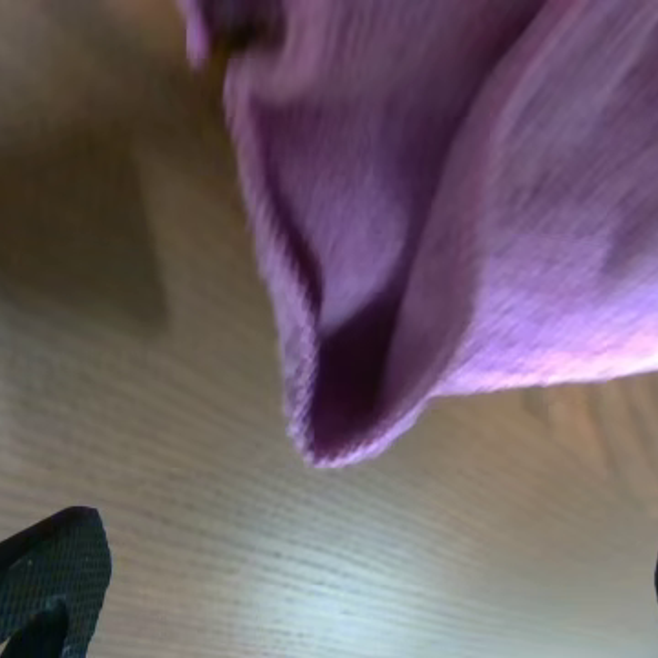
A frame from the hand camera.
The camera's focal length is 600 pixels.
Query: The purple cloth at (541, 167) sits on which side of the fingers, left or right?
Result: right
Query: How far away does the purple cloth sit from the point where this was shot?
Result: 4 in
